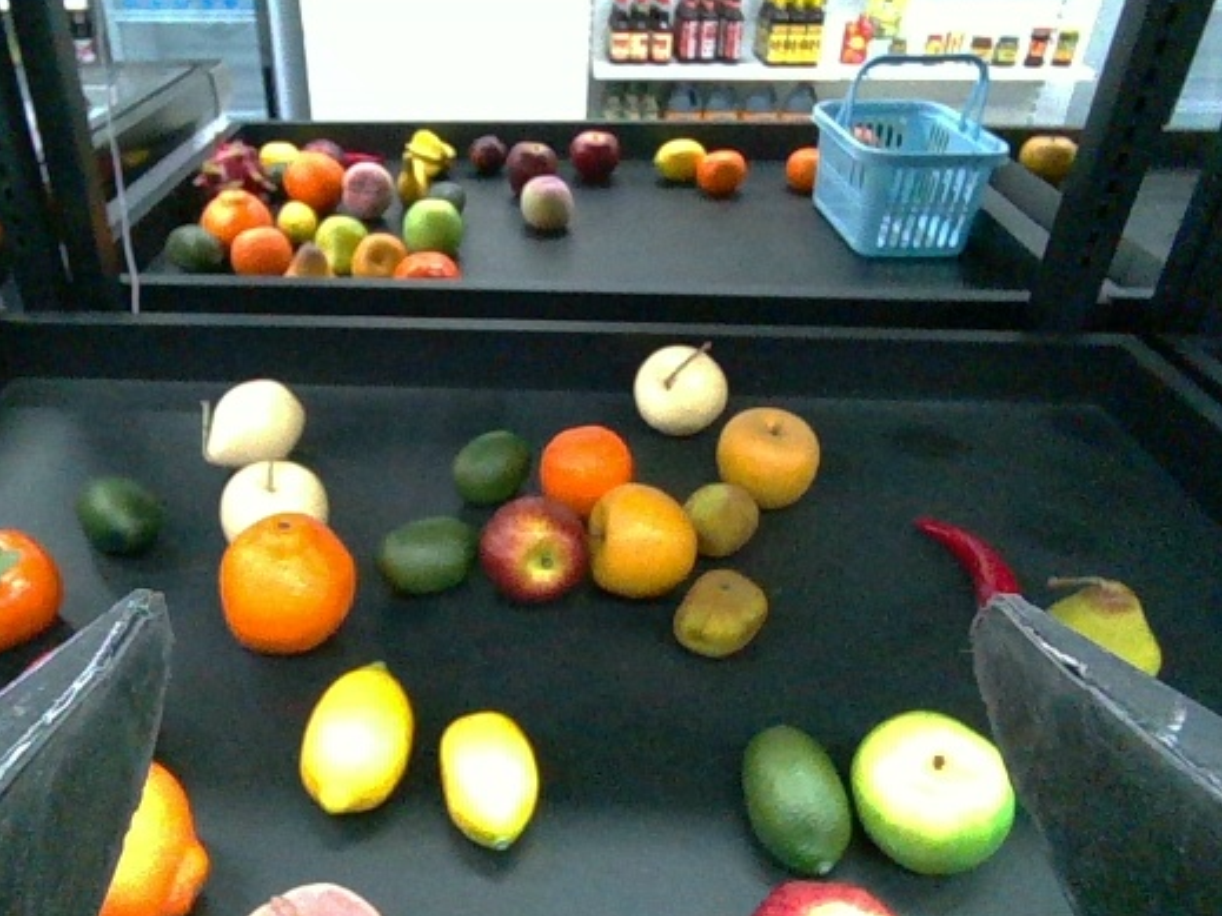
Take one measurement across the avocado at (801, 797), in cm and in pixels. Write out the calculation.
Actual size ~ 5.5 cm
Edge pixels: (751, 823), (840, 779)
Size in the image = sqrt((840 - 751)**2 + (823 - 779)**2) = 99 px
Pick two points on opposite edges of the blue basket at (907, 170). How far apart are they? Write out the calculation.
Actual size ~ 28.9 cm
Edge pixels: (818, 156), (1008, 156)
Size in the image = 1008 - 818 = 190 px
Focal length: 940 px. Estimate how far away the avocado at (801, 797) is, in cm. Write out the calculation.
Depth = focal length * actual size / size in the image = 940 * 5.5 / 99 = 52.2 cm
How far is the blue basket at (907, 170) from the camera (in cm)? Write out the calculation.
Depth = focal length * actual size / size in the image = 940 * 28.9 / 190 = 143.0 cm
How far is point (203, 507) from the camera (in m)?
0.812
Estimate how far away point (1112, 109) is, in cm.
84.8
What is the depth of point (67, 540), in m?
0.776
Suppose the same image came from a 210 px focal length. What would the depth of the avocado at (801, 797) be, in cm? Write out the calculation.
Depth = focal length * actual size / size in the image = 210 * 5.5 / 99 = 11.7 cm
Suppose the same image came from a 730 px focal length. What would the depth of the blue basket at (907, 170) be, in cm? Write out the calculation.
Depth = focal length * actual size / size in the image = 730 * 28.9 / 190 = 111.0 cm
